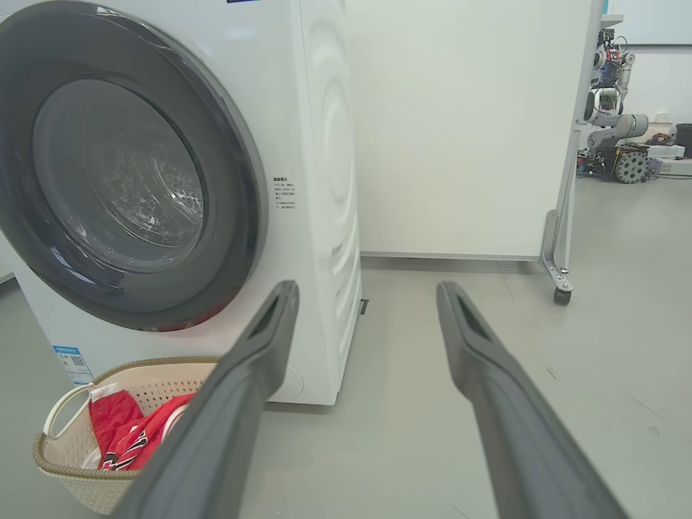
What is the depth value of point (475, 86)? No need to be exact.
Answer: ~39 in
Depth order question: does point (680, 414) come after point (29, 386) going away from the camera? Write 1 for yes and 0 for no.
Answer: 0
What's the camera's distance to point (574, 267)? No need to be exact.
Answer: ~44 in
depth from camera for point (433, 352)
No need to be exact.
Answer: ~31 in
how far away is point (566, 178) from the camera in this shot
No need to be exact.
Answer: ~40 in
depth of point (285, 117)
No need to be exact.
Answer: ~19 in
